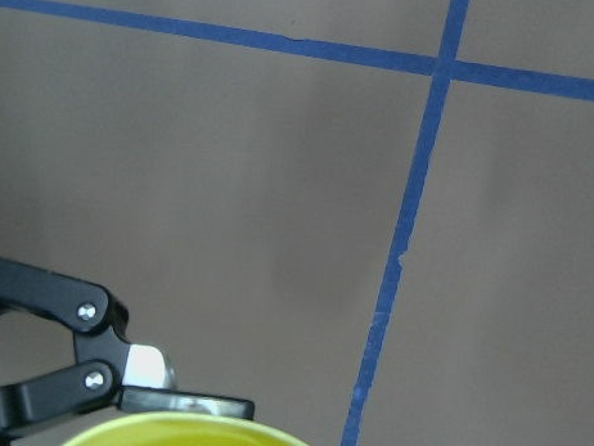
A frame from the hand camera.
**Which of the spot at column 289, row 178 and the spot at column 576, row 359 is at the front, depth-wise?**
The spot at column 576, row 359.

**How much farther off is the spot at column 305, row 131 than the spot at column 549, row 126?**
6.7 centimeters.

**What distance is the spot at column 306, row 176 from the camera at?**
34.9 centimeters.

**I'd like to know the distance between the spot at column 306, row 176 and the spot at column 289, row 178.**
1.1 centimeters.

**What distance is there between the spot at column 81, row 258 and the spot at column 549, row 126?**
33.3 centimeters.

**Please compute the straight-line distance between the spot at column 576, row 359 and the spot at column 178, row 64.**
29.5 centimeters.

